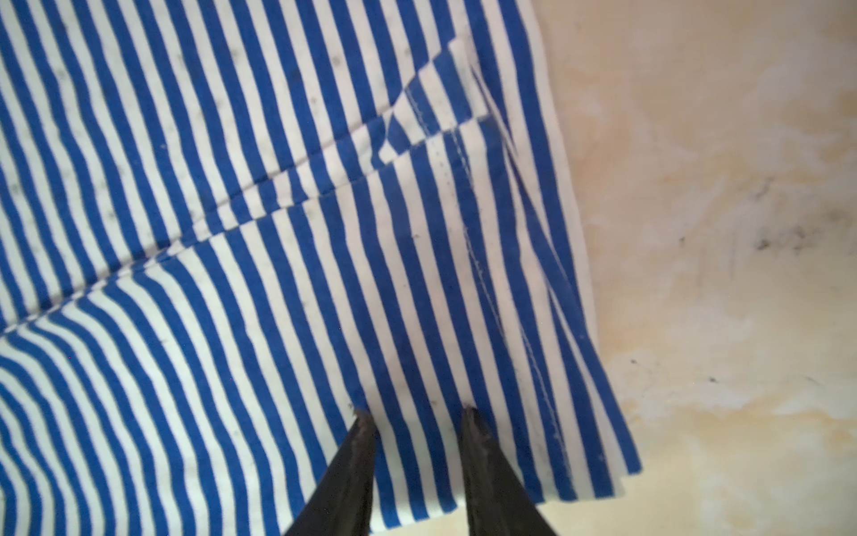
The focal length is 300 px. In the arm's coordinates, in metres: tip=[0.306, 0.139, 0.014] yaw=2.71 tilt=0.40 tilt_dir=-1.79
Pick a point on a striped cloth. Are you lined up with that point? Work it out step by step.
Striped cloth: at (290, 226)
Where the gripper would land: (414, 420)
Gap right in the image ≈ -0.039 m
Gap up in the image ≈ 0.059 m
Image right, in the arm's axes = (cos(yaw), sin(yaw)) = (cos(2.71), sin(2.71)) = (-0.908, 0.418)
Image up, in the arm's axes = (-sin(yaw), cos(yaw)) = (-0.418, -0.908)
Move = gap right × image right + gap up × image up = -0.039 × (-0.908, 0.418) + 0.059 × (-0.418, -0.908) = (0.011, -0.070) m
Target = tip + move = (0.306, 0.139) + (0.011, -0.070) = (0.317, 0.069) m
Length of the move = √(0.011² + (-0.070)²) = 0.071 m
Lined up (within 0.02 m)? 0.071 ≥ 0.02, so no
